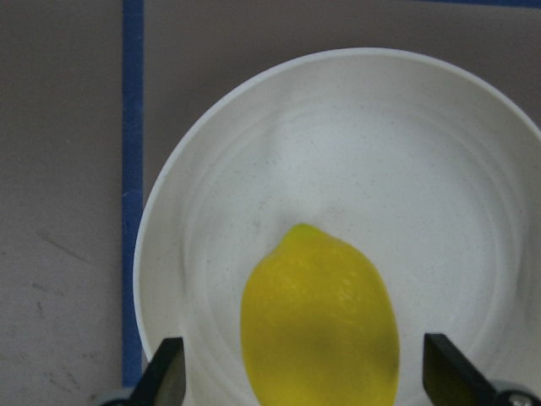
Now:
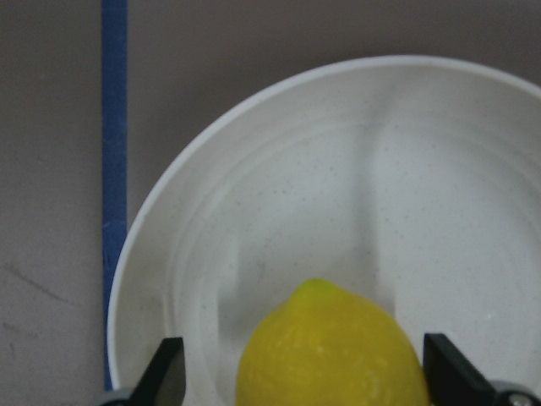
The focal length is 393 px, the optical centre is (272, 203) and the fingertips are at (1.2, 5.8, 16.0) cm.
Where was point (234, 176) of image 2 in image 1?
[233, 149]
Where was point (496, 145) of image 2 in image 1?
[440, 121]
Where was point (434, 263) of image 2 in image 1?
[396, 218]
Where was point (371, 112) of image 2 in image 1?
[342, 95]
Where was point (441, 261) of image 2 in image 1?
[402, 217]
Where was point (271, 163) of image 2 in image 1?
[263, 138]
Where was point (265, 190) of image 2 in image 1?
[259, 161]
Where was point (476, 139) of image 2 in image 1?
[424, 116]
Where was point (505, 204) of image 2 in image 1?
[450, 169]
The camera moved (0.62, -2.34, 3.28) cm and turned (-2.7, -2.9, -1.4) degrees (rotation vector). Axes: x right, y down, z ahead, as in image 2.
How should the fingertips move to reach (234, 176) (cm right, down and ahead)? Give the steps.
Match in image 1: (233, 149)
Lens distortion: small
With the camera's turn undone = (233, 149) rotated by (2.7, 2.9, 1.4) degrees = (254, 130)
Shift in y = 130 - 176 = -46 px
Pixels from centre = 130 - 203 = -73 px
Depth = (focal length * move down - pixels from centre * move ahead) / shift = (393 * (-2.34) - (-73) * 3.28) / (-46) = (-919.62 - (-239.44)) / (-46) = -680.18 / (-46) = 14.8 cm
Right of the camera = (x - centre x) * depth / focal length = (234 - 272) * 14.8 / 393 = -1.4 cm
Down from the camera = (y - centre y) * depth / focal length = (176 - 203) * 14.8 / 393 = -1.0 cm
From the fingertips = (right, down, depth) - fingertips = (-1.4, -1.0, 14.8) - (1.2, 5.8, 16.0) = (-2.6, -6.8, -1.2) cm
Would closing now pinch that exact spot? no
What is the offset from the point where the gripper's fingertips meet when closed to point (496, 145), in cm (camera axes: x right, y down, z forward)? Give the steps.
Match in image 1: (440, 121)
Lens distortion: small
With the camera's turn undone = (440, 121) rotated by (2.7, 2.9, 1.4) degrees = (468, 104)
Shift in y = 104 - 145 = -41 px
Pixels from centre = 104 - 203 = -99 px
Depth = (focal length * move down - pixels from centre * move ahead) / shift = (393 * (-2.34) - (-99) * 3.28) / (-41) = (-919.62 - (-324.72)) / (-41) = -594.9 / (-41) = 14.5 cm
Right of the camera = (x - centre x) * depth / focal length = (496 - 272) * 14.5 / 393 = 8.3 cm
Down from the camera = (y - centre y) * depth / focal length = (145 - 203) * 14.5 / 393 = -2.1 cm
From the fingertips = (right, down, depth) - fingertips = (8.3, -2.1, 14.5) - (1.2, 5.8, 16.0) = (7.1, -7.9, -1.5) cm
Would closing now pinch that exact spot? no
